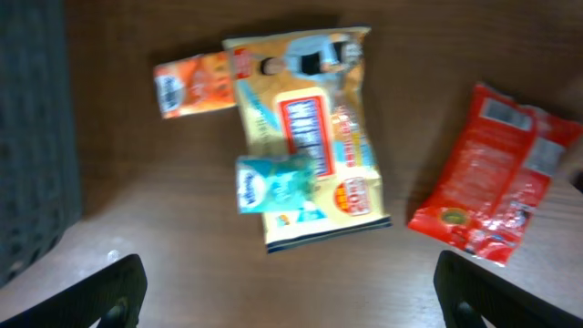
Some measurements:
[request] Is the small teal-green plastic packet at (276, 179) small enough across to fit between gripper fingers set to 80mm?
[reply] Yes.
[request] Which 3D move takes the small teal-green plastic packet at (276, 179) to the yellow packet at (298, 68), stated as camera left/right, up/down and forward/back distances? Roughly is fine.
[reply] Right 20mm, up 100mm, back 3mm.
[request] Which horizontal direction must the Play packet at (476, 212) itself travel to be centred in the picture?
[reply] Left.
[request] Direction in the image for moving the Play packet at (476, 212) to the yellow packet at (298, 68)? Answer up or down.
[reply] Up.
